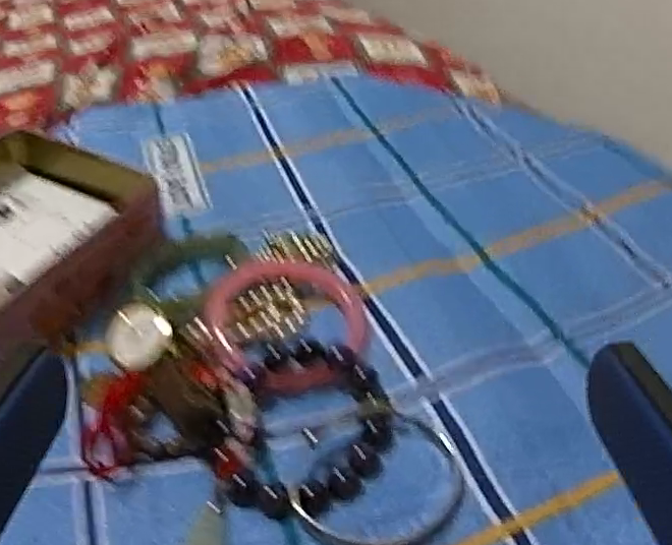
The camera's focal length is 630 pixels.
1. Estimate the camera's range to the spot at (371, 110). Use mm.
Approx. 487 mm
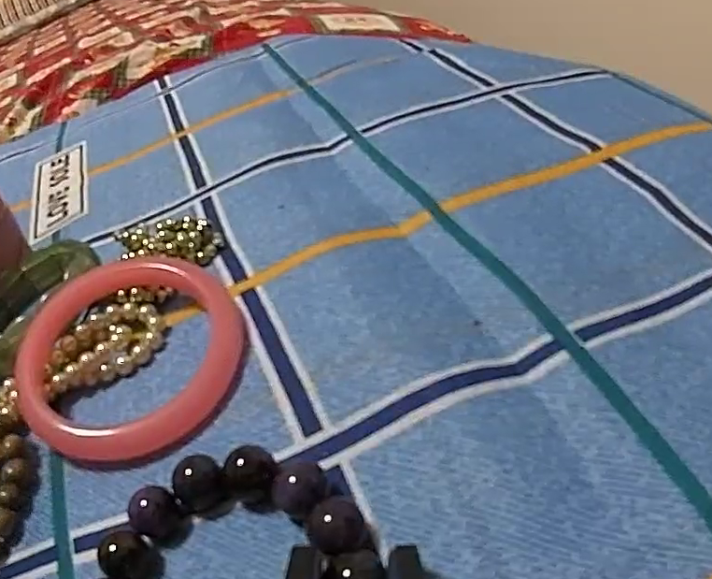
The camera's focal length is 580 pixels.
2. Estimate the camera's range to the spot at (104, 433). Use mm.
Approx. 150 mm
